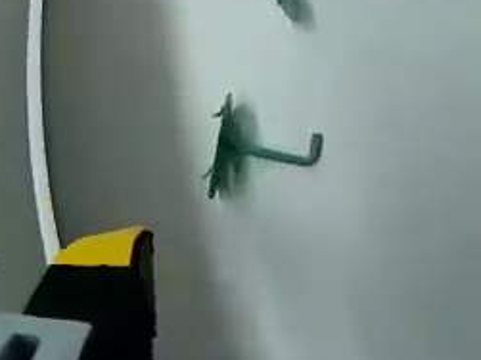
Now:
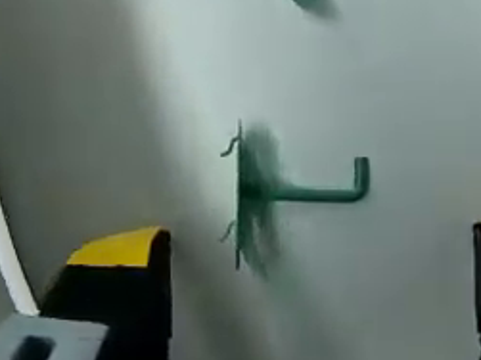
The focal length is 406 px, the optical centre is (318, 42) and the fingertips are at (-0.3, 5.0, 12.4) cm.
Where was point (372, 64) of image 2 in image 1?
[339, 67]
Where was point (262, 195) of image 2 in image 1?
[238, 150]
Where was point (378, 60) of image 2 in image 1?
[344, 64]
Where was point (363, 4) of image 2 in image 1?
[338, 22]
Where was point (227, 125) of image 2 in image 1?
[220, 96]
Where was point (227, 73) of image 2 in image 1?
[229, 62]
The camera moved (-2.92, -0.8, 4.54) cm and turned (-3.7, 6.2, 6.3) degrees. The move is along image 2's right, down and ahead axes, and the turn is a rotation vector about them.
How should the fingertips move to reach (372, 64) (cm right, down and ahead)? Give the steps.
Match in image 1: (339, 67)
Lens distortion: small
Without the rotation = (339, 67) rotated by (3.7, -6.2, -6.3) degrees = (296, 41)
Shift in x = 296 − 372 = -76 px
Pixels from centre = 296 − 318 = -22 px
Depth = (focal length × move right − pixels from centre × move ahead) / shift = (406 × (-2.92) − (-22) × 4.54) / (-76) = (-1185.52 − (-99.88)) / (-76) = -1085.64 / (-76) = 14.3 cm
Right of the camera = (x − centre x) × depth / focal length = (372 − 318) × 14.3 / 406 = 1.9 cm
Down from the camera = (y − centre y) × depth / focal length = (64 − 42) × 14.3 / 406 = 0.8 cm
Offset = (right, down, depth) − fingertips = (1.9, 0.8, 14.3) − (-0.3, 5.0, 12.4) = (2.2, -4.2, 1.9) cm
If I closed now, would that point be between the fingertips? no
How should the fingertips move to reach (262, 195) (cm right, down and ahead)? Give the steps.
Match in image 1: (238, 150)
Lens distortion: small
Without the rotation = (238, 150) rotated by (3.7, -6.2, -6.3) degrees = (204, 135)
Shift in y = 135 − 195 = -60 px
Pixels from centre = 135 − 42 = 93 px
Depth = (focal length × move down − pixels from centre × move ahead) / shift = (406 × (-0.8) − 93 × 4.54) / (-60) = (-324.8 − 422.22) / (-60) = -747.02 / (-60) = 12.5 cm
Right of the camera ≈ -1.8 cm
Down from the camera ≈ 5.0 cm
Offset = (right, down, depth) − fingertips = (-1.8, 5.0, 12.5) − (-0.3, 5.0, 12.4) = (-1.5, 0.0, 0.1) cm
If I closed now, would that point be between the fingertips? yes
